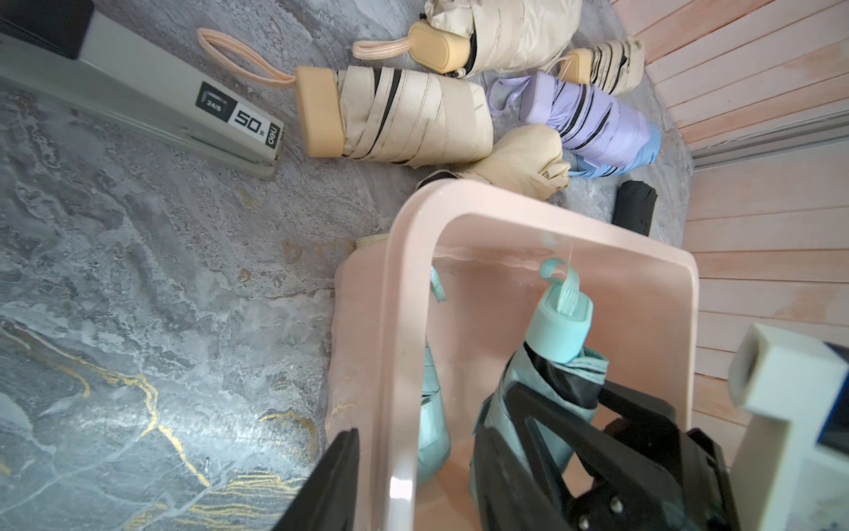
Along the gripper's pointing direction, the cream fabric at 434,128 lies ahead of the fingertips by 19 centimetres.
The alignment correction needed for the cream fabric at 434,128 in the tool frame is 1 centimetre to the right and 8 centimetres up.
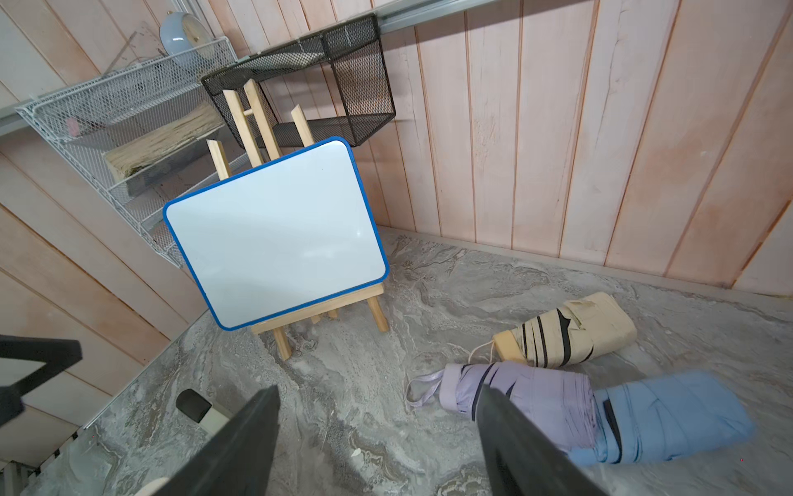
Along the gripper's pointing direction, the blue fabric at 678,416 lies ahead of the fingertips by 11 centimetres.
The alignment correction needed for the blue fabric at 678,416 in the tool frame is 28 centimetres to the right and 16 centimetres down.
